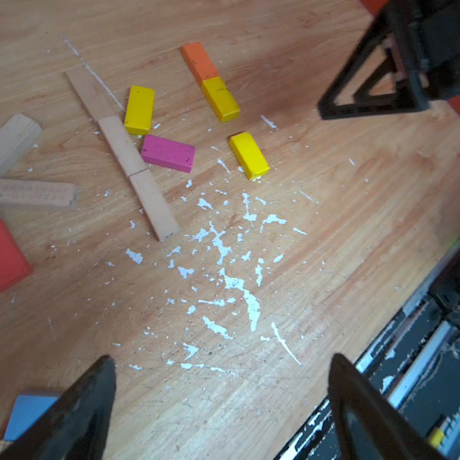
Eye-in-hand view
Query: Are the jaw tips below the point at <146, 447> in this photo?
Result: No.
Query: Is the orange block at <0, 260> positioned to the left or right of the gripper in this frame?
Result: Left.
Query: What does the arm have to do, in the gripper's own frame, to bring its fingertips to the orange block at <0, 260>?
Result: Left 19.9 cm / down 4.6 cm / forward 13.0 cm.
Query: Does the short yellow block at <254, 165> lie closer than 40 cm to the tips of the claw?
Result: Yes.
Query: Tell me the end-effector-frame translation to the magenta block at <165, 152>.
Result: Left 6.7 cm / up 1.7 cm / forward 24.5 cm.
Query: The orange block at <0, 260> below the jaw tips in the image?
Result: No.
